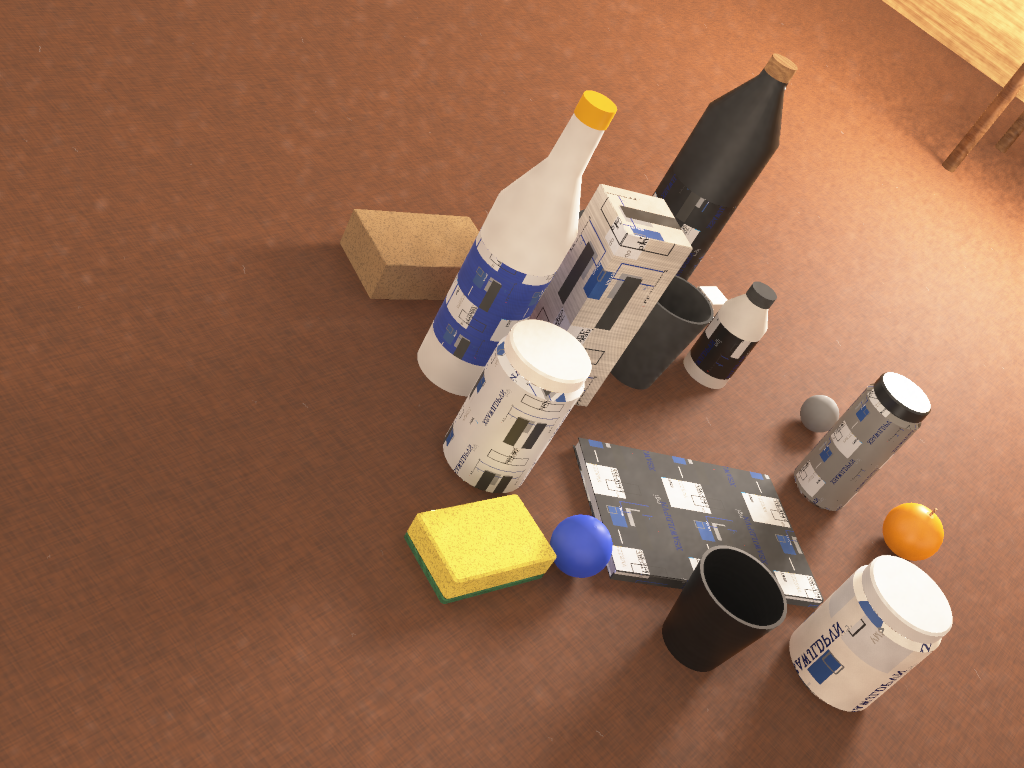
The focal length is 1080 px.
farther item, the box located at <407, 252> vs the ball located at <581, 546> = The box
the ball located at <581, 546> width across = 1.9 in
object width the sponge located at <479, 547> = 2.8 in
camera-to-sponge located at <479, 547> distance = 33.0 in
